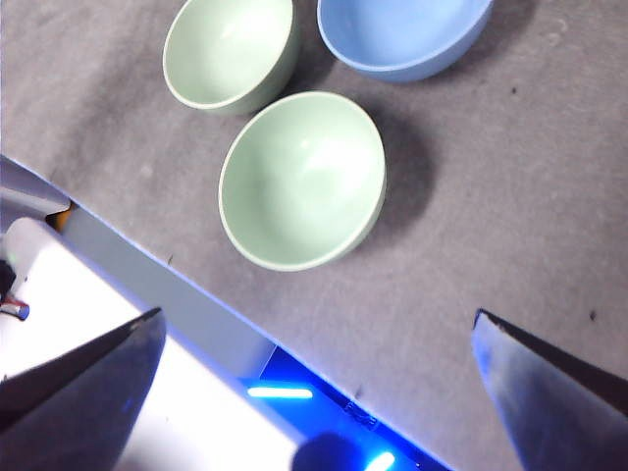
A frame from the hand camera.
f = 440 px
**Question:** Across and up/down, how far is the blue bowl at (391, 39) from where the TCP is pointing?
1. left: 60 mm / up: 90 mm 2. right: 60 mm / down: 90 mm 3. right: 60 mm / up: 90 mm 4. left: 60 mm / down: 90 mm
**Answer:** 3

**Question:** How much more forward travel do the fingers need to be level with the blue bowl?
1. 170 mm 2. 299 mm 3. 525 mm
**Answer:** 2

